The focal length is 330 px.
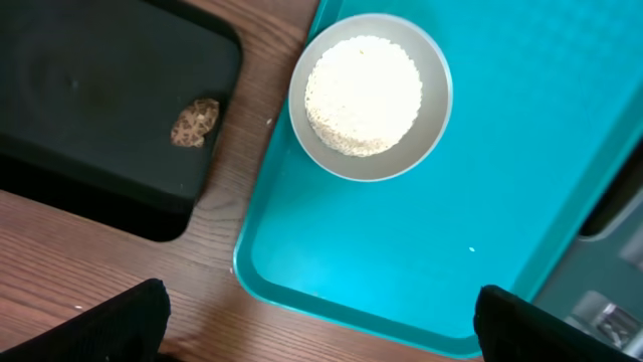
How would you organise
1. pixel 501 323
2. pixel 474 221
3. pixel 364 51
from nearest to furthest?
pixel 501 323 < pixel 364 51 < pixel 474 221

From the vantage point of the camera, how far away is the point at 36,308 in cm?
33.5

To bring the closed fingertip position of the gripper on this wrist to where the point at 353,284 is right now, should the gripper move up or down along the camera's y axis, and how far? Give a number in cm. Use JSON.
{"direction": "down", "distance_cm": 7.2}

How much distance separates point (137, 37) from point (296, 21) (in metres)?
0.130

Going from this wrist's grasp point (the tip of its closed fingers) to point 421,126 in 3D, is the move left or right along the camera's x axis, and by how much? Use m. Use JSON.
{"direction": "right", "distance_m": 0.082}

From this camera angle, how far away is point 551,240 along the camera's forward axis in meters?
0.325

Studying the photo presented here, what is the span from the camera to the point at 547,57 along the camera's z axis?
27.8cm

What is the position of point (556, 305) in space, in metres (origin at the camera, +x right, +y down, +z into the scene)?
(0.226, 0.120, 0.313)

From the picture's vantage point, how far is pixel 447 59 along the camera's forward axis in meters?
0.276

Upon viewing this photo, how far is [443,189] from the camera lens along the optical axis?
310mm

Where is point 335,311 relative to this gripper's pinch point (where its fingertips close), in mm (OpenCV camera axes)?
(14, 101, 245)

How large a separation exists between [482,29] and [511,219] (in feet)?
0.591

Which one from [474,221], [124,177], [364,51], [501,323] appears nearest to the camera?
[501,323]

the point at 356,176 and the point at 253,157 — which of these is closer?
the point at 356,176

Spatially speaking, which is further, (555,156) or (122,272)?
(122,272)

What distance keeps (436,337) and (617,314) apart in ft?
0.526

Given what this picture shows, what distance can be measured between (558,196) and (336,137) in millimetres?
227

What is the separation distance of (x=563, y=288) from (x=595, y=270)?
0.033 metres

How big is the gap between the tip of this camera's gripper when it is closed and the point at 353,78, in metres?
0.209

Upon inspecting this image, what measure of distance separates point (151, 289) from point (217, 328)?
11.84 inches

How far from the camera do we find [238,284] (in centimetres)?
33.5

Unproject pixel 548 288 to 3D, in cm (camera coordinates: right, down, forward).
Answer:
(22.8, 10.7, 32.6)

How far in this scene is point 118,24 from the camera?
25.9 cm

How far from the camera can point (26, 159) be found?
28.8 centimetres

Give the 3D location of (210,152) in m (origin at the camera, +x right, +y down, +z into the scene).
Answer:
(-0.100, -0.026, 0.292)

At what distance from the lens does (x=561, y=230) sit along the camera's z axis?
1.052 ft

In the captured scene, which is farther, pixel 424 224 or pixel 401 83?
pixel 424 224
